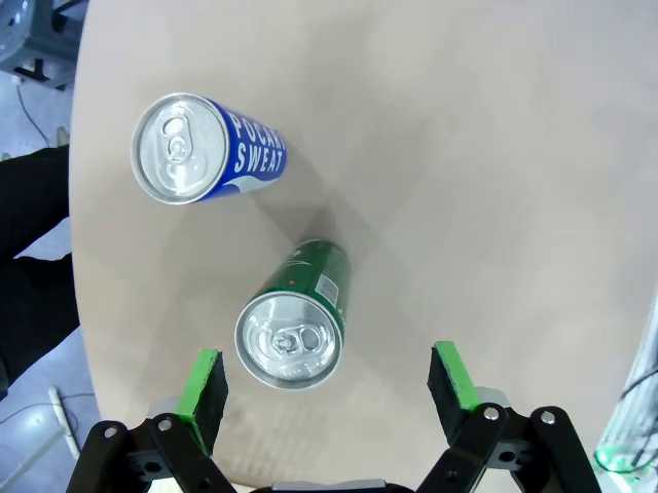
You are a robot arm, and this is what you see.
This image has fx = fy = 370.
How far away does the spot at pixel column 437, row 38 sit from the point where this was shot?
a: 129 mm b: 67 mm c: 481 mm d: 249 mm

d

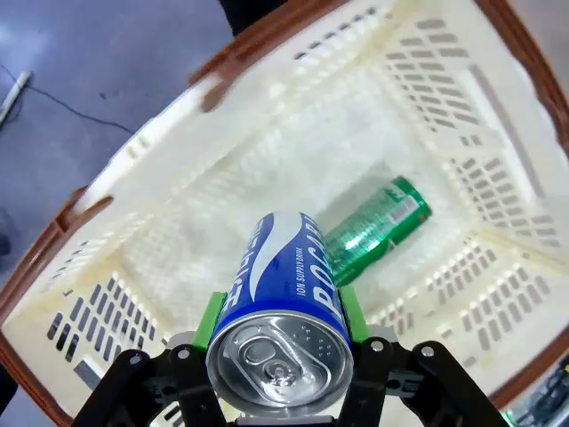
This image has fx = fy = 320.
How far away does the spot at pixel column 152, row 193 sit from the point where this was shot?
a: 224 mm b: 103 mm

a

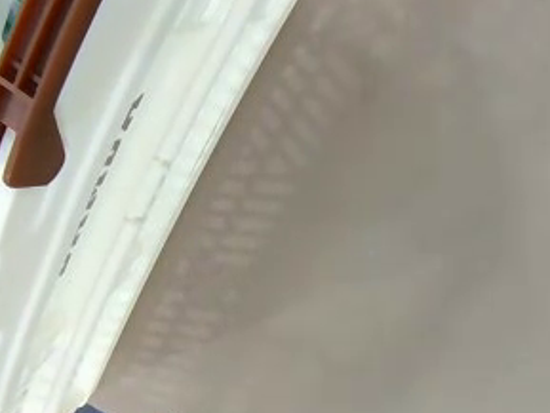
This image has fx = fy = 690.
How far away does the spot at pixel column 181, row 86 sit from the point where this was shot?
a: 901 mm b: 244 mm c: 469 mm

b

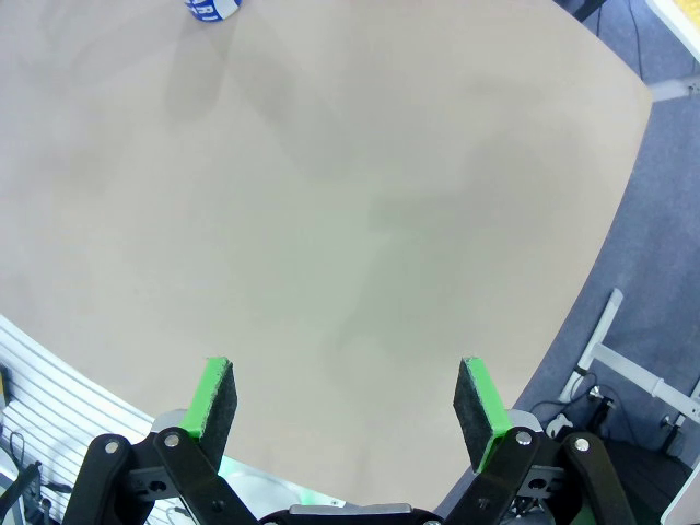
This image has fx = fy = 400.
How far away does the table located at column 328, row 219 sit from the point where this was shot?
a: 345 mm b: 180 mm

a

